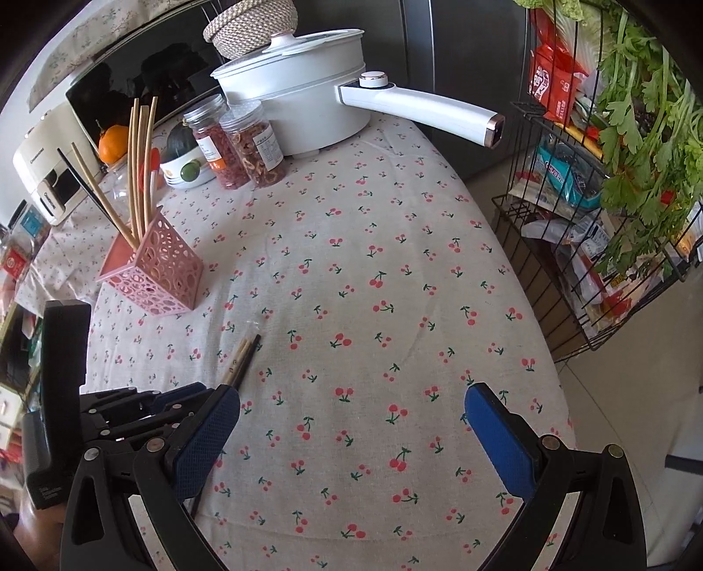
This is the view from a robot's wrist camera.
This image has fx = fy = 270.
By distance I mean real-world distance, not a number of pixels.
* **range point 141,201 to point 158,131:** 17.3 inches
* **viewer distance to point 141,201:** 7.5 inches
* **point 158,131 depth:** 15.7 inches
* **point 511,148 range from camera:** 27.2 inches
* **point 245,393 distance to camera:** 8.3 inches
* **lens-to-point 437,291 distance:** 9.0 inches
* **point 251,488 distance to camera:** 6.7 inches
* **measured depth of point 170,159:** 13.2 inches
